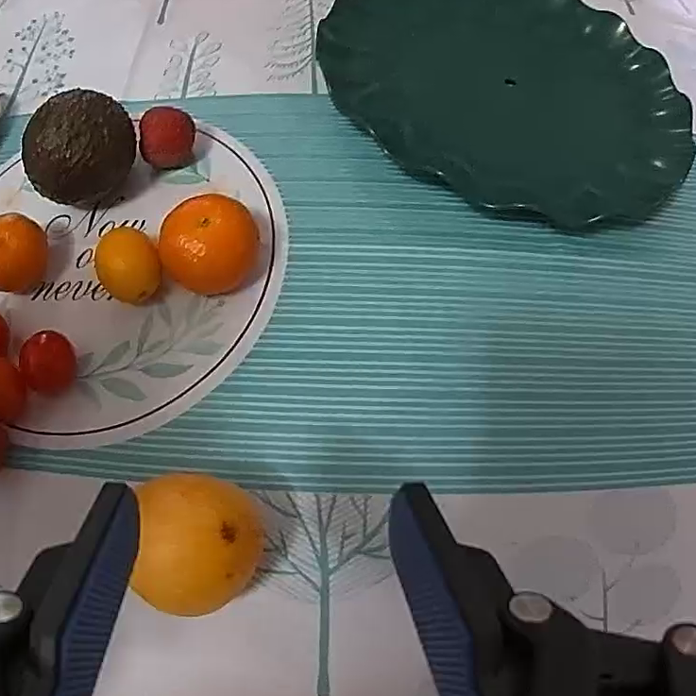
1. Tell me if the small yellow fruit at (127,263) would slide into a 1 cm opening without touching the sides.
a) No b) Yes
a) No
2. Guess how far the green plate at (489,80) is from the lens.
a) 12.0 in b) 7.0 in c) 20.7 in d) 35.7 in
a) 12.0 in
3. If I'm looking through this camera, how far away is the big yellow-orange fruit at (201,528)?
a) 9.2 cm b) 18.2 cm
b) 18.2 cm
